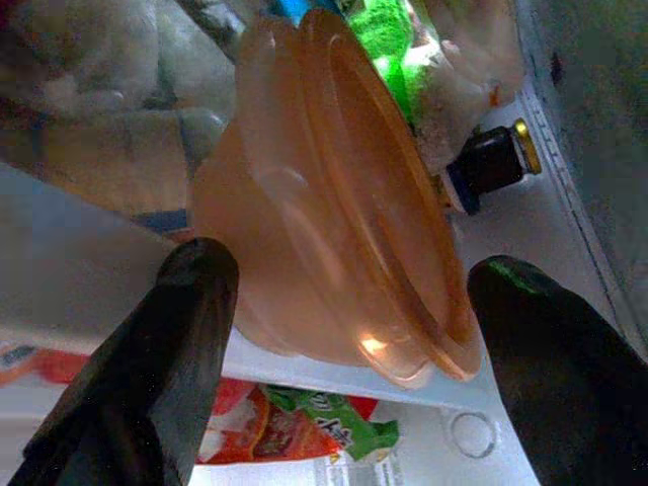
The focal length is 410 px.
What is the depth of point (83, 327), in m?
0.08
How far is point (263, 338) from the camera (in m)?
0.12
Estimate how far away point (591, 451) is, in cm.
6.2
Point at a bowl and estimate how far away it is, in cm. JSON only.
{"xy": [334, 214], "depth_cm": 8.0}
